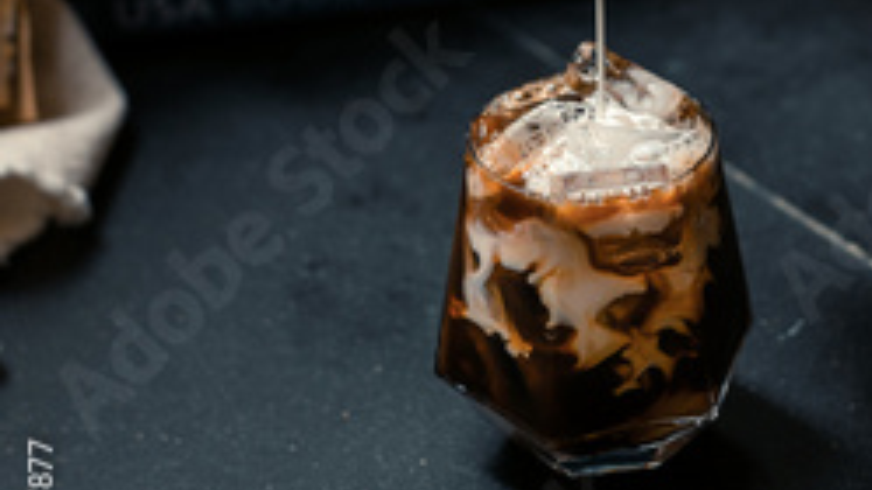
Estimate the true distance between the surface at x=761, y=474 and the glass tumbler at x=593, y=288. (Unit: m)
0.080

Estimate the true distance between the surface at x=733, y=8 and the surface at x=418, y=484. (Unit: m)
0.256

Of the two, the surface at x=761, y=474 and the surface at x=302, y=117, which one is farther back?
surface at x=302, y=117

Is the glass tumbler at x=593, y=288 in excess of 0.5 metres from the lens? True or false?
true

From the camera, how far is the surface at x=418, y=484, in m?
0.818

